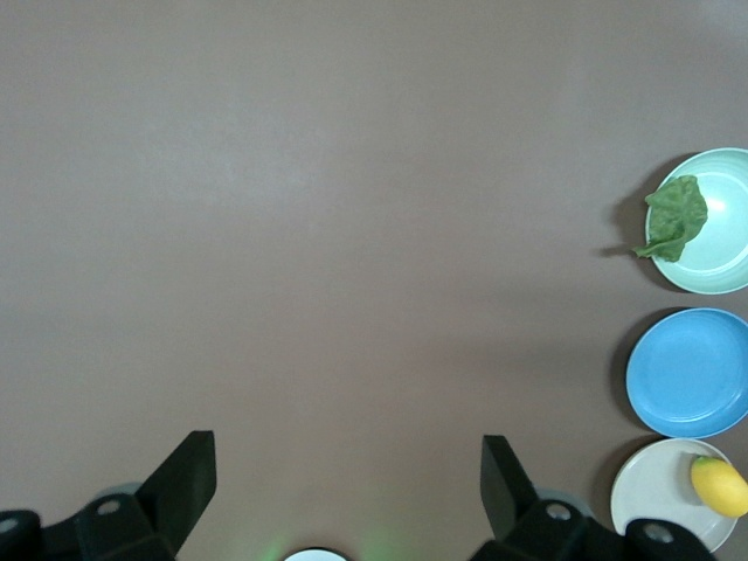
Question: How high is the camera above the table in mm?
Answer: 644mm.

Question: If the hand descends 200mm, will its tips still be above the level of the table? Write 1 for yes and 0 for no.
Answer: 1.

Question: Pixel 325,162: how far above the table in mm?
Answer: 0mm.

